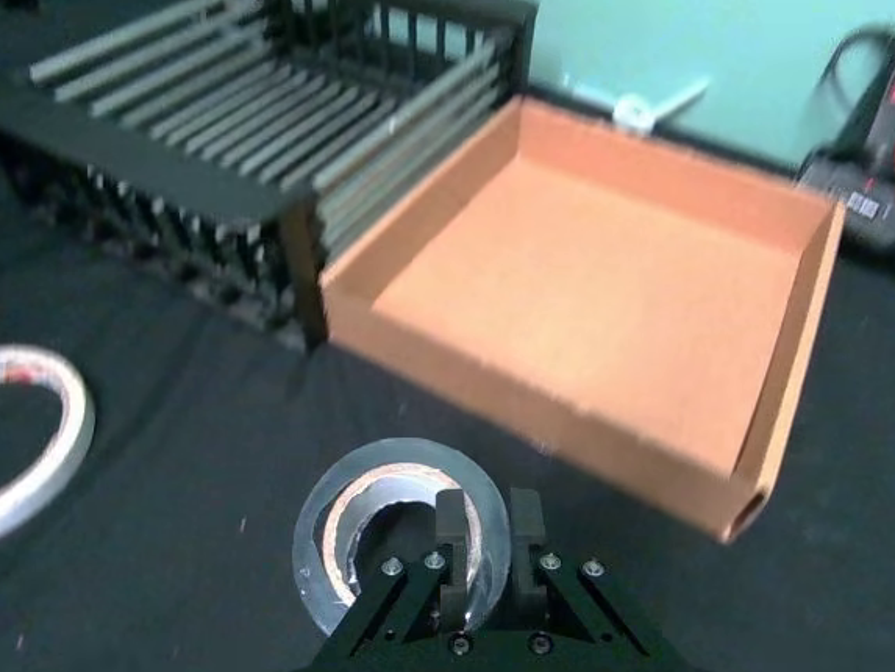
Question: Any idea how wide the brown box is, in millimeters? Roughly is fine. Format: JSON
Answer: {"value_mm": 202}

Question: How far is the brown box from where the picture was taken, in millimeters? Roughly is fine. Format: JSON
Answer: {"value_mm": 330}

